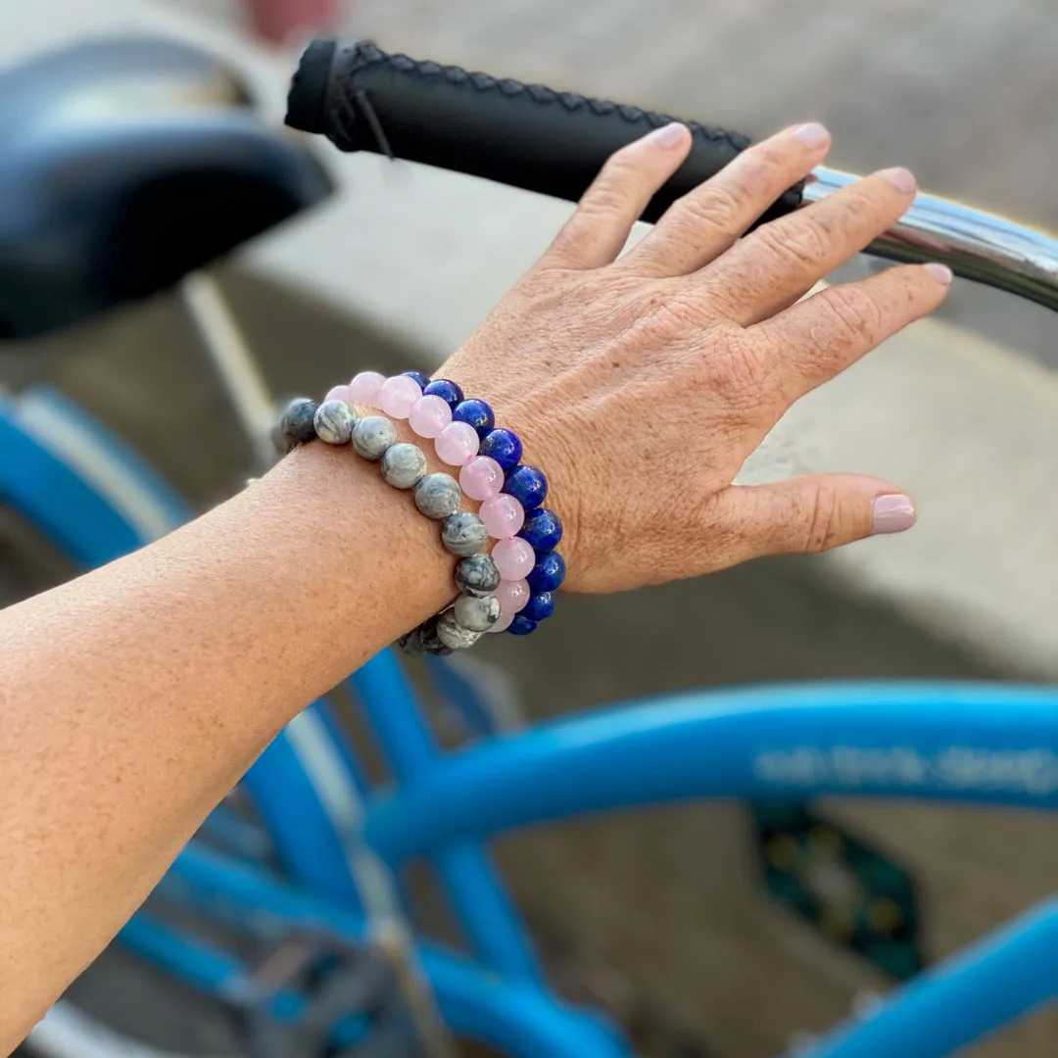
Q1. Estimate how far the black handlebar grip near (486, 124) lies from the point at (681, 541) in the physical scene.
A1. Estimated: 104 mm.

Q2. Estimate how far the point at (742, 516) lies from the stacked beaded bracelet near (439, 497) in the physical scene.
A2. Estimated: 75 mm.

Q3. Estimate how far the point at (616, 541) lies from the point at (748, 480) in the physical scene.
A3. Estimated: 37 mm.

